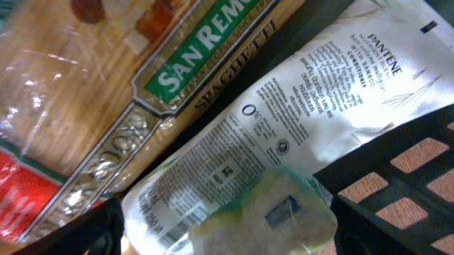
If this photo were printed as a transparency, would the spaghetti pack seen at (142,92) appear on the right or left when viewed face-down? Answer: right
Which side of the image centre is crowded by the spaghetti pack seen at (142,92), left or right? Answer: left
